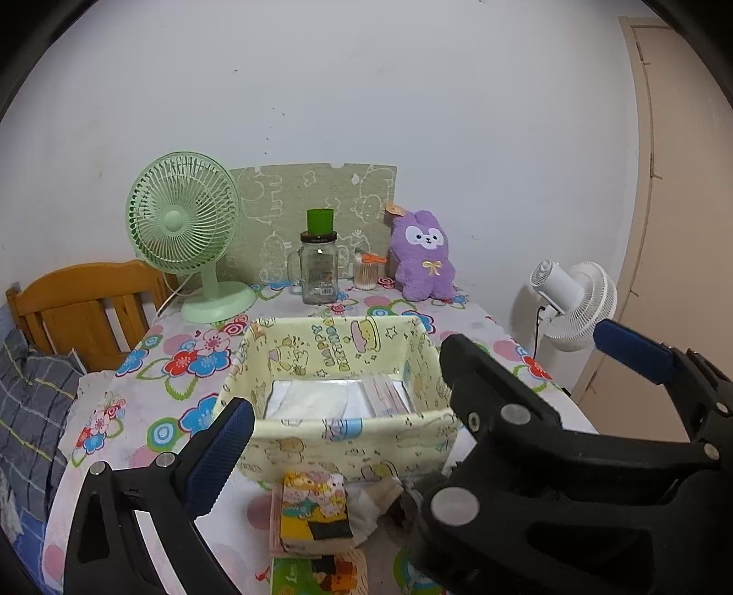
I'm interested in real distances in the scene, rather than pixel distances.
Can you measure the spot at [603, 270] to the spot at [486, 417]? No need to be exact. -> around 845 mm
Could you check if the spot at [185, 352] is closer to the camera than 1000 mm? -> yes
The spot at [476, 291] and the spot at [344, 279]: which is further from the camera? -> the spot at [476, 291]
is the spot at [356, 482] more distant from the lens than the spot at [292, 231] -> no
is the camera less than 50 mm away from the spot at [486, 417] -> no
Is distance camera to the spot at [603, 270] smaller than 400 mm? -> no
How far would I have to move to get from the spot at [185, 352] to the spot at [344, 279] in a straight line? No need to be exact. -> around 410 mm
